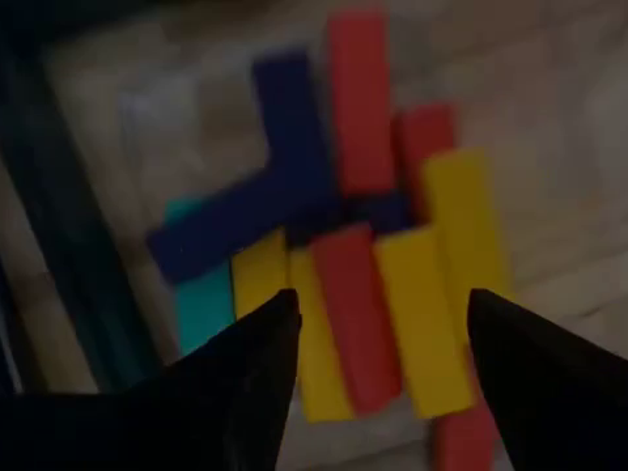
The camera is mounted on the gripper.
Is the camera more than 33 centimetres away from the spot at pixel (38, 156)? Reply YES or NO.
NO.
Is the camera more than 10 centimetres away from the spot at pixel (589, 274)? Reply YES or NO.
YES.
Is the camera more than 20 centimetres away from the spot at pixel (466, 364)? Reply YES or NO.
NO.
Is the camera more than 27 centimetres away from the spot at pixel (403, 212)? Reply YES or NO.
NO.
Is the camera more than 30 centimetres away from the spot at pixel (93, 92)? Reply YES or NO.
NO.
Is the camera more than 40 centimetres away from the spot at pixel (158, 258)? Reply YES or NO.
NO.
